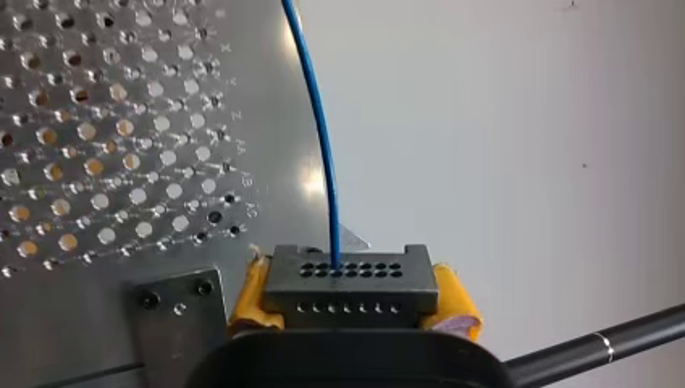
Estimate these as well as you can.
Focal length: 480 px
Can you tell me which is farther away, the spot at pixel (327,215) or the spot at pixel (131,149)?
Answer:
The spot at pixel (327,215)
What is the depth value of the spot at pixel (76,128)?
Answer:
271 millimeters
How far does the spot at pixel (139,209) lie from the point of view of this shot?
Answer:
284 millimeters
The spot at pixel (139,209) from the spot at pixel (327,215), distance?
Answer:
115 millimeters
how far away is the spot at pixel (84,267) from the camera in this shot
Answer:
277 millimeters
